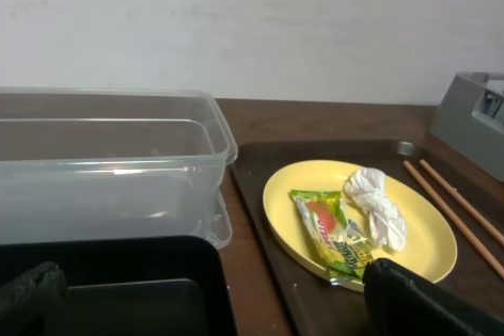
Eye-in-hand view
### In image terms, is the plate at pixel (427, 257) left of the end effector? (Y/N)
N

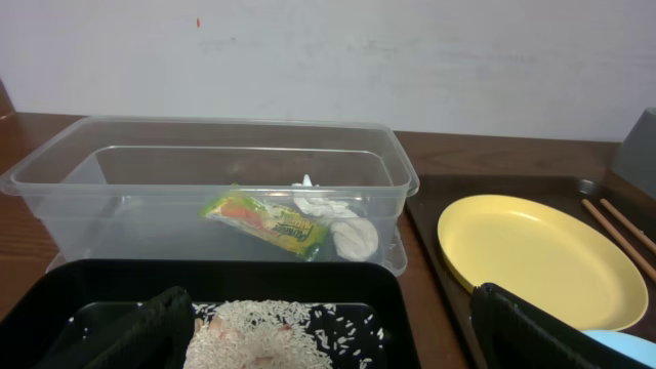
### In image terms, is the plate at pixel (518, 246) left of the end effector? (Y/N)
N

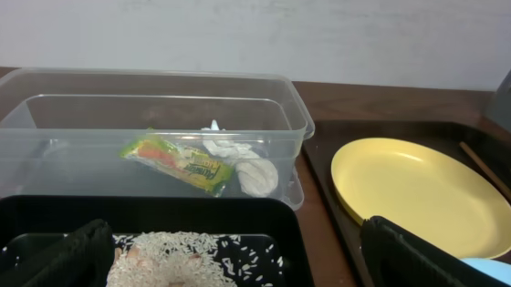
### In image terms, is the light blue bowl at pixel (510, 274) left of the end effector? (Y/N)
N

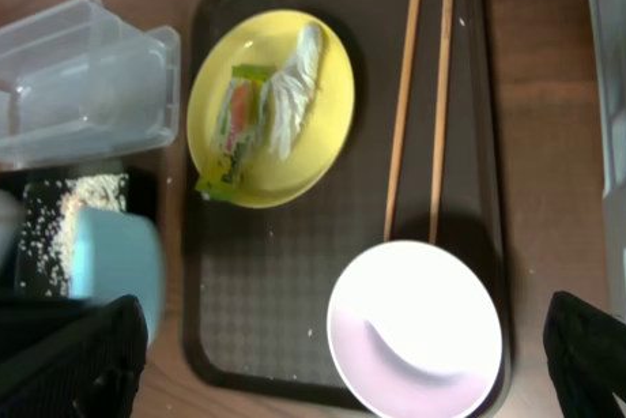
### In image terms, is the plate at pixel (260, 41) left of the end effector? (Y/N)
Y

